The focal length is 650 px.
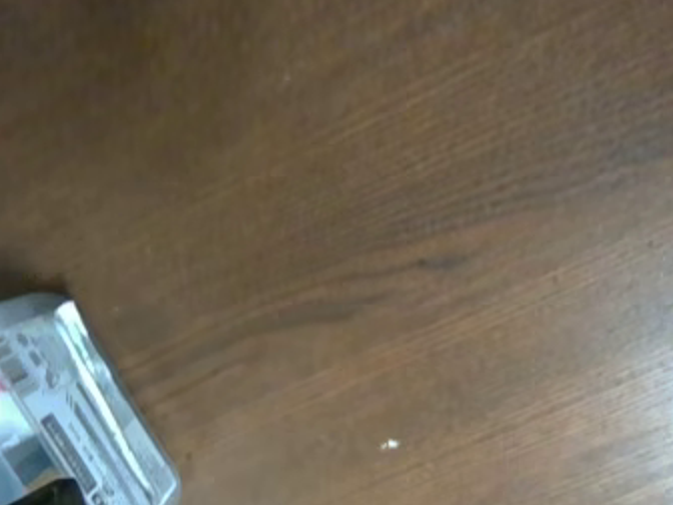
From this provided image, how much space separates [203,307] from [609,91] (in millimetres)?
187

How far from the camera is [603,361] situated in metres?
0.260

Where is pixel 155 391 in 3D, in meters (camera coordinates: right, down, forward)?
(-0.079, 0.062, 0.293)

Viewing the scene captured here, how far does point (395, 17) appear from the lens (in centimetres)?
25.3

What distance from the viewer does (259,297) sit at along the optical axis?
0.915 feet

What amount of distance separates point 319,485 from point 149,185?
0.490ft

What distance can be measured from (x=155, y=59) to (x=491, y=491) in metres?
0.230

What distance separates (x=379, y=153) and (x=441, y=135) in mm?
26

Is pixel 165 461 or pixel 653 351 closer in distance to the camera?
pixel 653 351

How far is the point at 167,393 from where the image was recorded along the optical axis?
29.3cm

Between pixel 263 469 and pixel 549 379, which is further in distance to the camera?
pixel 263 469

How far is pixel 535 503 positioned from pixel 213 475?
5.69 inches

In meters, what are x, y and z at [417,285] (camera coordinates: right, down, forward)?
(0.034, 0.014, 0.267)

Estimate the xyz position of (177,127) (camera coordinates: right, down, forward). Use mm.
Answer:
(-64, -51, 273)

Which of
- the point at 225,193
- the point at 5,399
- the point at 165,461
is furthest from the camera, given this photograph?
the point at 165,461

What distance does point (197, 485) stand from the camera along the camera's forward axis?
0.298 m

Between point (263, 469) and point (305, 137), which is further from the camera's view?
point (263, 469)

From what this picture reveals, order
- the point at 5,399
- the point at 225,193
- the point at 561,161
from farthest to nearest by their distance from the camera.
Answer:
1. the point at 225,193
2. the point at 561,161
3. the point at 5,399

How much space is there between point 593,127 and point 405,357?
0.120 meters

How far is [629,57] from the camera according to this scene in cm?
24.1

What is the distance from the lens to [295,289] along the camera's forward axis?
27.6 centimetres

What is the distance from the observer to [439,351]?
27.0 cm

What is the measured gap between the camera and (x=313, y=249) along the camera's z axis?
0.272m
